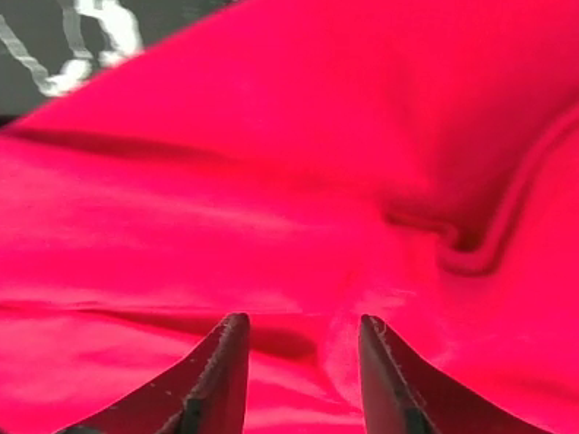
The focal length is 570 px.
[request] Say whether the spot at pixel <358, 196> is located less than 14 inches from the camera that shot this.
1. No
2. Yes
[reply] 2
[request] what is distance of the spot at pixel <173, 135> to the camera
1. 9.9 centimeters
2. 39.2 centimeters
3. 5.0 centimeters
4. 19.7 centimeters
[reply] 4
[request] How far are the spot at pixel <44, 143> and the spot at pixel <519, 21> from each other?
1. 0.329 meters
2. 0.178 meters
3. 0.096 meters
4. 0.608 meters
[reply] 2
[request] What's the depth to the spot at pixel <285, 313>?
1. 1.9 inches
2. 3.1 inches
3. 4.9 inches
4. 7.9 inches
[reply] 4
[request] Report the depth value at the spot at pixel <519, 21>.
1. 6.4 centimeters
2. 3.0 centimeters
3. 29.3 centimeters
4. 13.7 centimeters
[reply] 4
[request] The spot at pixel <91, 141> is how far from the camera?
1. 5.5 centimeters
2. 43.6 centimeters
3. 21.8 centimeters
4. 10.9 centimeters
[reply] 3
